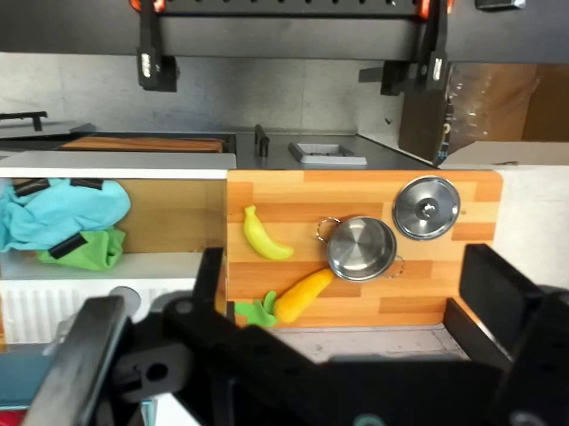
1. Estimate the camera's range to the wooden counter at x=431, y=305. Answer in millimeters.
684 mm
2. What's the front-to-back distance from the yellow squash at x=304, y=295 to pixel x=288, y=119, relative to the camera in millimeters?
545 mm
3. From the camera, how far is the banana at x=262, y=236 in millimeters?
598 mm
